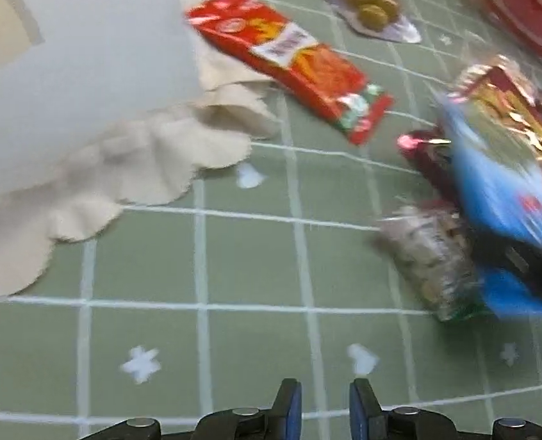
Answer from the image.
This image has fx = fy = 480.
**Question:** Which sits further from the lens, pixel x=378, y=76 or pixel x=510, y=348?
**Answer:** Pixel x=378, y=76

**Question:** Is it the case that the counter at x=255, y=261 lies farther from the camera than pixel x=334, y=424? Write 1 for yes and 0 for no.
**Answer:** 1

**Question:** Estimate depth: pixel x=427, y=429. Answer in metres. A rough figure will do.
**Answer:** 0.09 m

